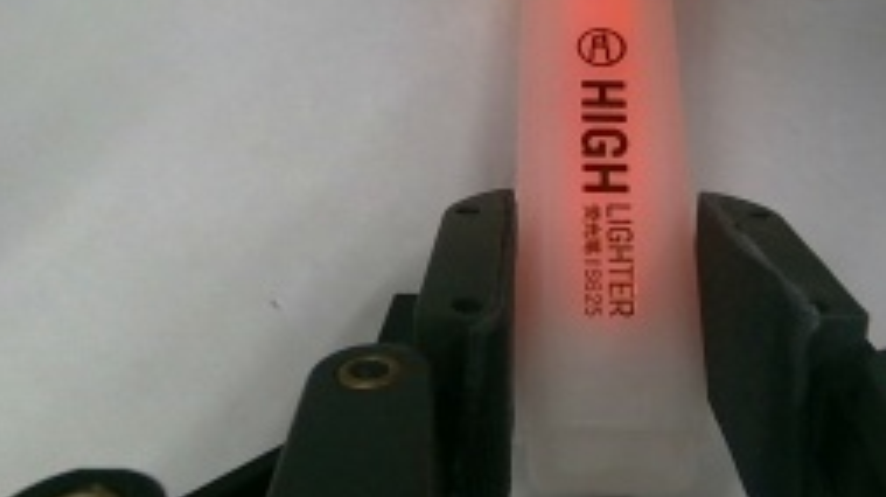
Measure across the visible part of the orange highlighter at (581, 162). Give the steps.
Actual size ~ 2.2 cm
Edge pixels: (520, 162), (684, 162)
Size in pixels = 684 - 520 = 164 px
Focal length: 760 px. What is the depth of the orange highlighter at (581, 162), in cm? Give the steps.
Distance = focal length * actual size / size in pixels = 760 * 2.2 / 164 = 10.2 cm
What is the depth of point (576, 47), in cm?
10.3
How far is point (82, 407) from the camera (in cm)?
10.9
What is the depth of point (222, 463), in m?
0.107
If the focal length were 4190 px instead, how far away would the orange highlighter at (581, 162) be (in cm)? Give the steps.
Distance = focal length * actual size / size in pixels = 4190 * 2.2 / 164 = 56.2 cm
